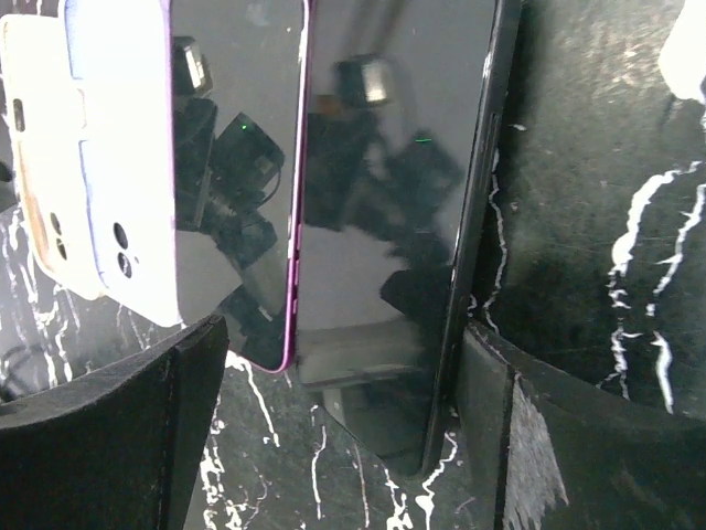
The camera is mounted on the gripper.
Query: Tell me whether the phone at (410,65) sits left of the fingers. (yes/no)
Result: no
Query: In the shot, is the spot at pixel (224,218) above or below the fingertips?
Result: above
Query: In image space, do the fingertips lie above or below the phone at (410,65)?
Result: below
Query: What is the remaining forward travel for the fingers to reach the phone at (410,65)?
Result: approximately 4.1 centimetres
